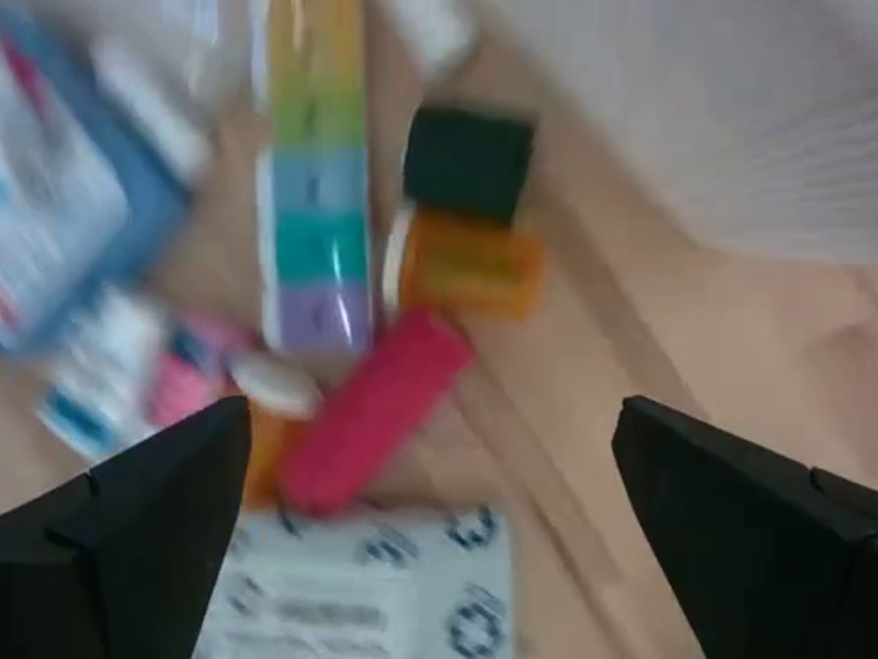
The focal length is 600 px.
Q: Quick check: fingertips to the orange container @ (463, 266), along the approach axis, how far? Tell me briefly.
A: Roughly 7 in ahead of the tips.
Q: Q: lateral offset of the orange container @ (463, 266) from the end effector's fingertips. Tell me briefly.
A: Should be 1 in right.
